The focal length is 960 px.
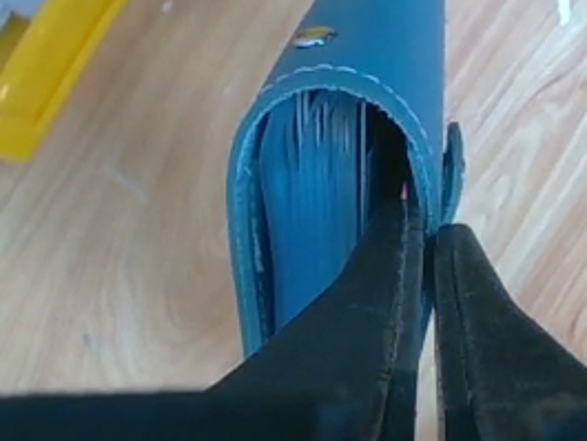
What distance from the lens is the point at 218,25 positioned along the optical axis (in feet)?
1.245

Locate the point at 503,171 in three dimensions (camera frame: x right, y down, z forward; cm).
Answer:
(9.0, -2.1, 40.0)

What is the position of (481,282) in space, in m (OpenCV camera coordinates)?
(0.023, 0.007, 0.113)

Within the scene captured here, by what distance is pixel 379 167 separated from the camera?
15.1cm

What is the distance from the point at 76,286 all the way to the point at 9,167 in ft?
0.171

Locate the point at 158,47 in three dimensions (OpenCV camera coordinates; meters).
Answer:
(-0.051, -0.068, 0.379)

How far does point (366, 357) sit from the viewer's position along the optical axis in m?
0.092

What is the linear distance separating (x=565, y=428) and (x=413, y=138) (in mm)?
101

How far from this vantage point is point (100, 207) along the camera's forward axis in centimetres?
38.7

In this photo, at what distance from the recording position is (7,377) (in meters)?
0.394

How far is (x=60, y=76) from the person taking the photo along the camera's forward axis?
34.3cm

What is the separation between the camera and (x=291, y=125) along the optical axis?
14.2 cm

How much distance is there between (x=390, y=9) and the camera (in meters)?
0.154

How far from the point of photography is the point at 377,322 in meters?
0.101
